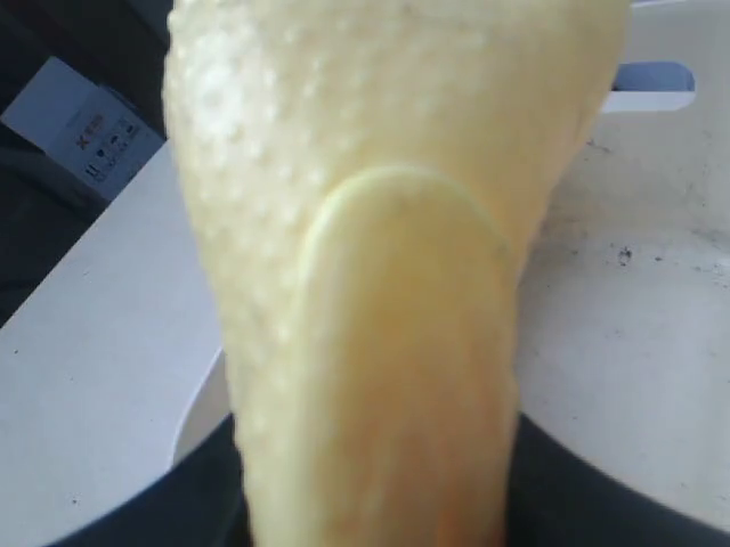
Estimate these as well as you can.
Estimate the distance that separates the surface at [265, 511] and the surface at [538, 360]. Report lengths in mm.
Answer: 254 mm
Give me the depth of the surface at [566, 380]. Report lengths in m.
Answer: 0.282 m
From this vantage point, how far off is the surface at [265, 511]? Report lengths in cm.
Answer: 6.5 cm
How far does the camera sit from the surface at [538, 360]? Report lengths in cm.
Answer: 29.5 cm
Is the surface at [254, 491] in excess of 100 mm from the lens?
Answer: No
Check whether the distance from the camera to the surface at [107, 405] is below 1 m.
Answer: Yes
